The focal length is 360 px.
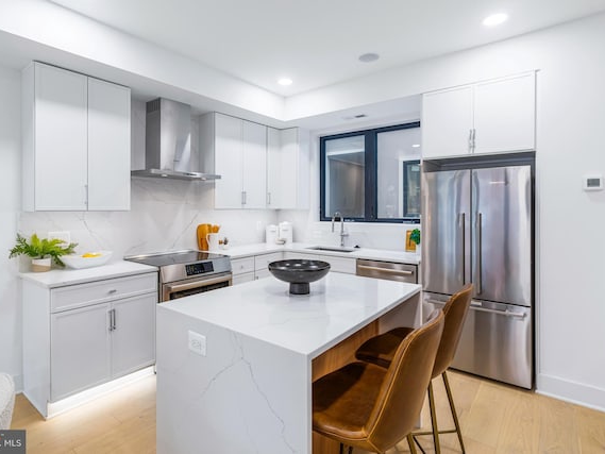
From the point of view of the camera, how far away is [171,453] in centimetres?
168

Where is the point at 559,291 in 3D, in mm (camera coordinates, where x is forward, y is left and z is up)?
(2759, -1929, -487)

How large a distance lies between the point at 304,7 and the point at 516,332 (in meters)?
2.85

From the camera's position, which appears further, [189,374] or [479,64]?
[479,64]

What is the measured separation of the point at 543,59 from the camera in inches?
109

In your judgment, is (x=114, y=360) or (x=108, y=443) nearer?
(x=108, y=443)

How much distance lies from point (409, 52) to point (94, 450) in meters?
3.69

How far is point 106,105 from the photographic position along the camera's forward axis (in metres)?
2.87

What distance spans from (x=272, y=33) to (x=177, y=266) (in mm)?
2037

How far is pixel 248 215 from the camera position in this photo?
462 centimetres

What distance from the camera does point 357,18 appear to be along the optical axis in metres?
2.59

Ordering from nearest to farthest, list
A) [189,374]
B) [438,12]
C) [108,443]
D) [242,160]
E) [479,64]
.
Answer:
[189,374], [108,443], [438,12], [479,64], [242,160]

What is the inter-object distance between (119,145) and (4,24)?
1.04m

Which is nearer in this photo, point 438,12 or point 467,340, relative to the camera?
point 438,12

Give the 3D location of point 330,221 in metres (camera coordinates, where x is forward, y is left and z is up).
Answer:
(4.75, -0.36, 0.07)

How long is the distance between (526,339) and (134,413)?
2922mm

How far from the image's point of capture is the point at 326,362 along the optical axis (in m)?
1.85

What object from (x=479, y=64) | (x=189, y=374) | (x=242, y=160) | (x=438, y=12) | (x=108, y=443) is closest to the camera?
(x=189, y=374)

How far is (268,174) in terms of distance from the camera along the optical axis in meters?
4.48

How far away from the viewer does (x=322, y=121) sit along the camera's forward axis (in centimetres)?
431

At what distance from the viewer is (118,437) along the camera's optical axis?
218 cm

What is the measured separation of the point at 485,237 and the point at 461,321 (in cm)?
134

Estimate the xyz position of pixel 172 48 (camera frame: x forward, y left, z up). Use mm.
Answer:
(2984, 1087, 1495)
